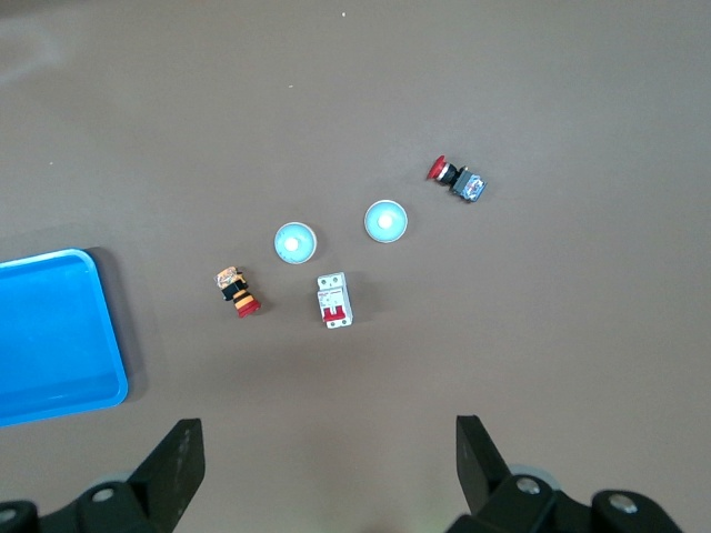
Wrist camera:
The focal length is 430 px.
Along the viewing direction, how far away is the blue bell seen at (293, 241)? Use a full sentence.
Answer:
From the lens, the blue bell seen at (293, 241) is about 63.8 centimeters away.
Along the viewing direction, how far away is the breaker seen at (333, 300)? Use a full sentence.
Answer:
From the lens, the breaker seen at (333, 300) is about 61.4 centimeters away.
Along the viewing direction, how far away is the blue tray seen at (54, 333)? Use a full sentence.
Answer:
From the lens, the blue tray seen at (54, 333) is about 71.2 centimeters away.
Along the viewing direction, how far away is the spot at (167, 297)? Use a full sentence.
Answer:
From the lens, the spot at (167, 297) is about 69.7 centimeters away.
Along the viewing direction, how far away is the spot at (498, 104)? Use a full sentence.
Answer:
From the lens, the spot at (498, 104) is about 62.6 centimeters away.
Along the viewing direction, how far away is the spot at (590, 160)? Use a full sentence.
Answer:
From the lens, the spot at (590, 160) is about 62.6 centimeters away.
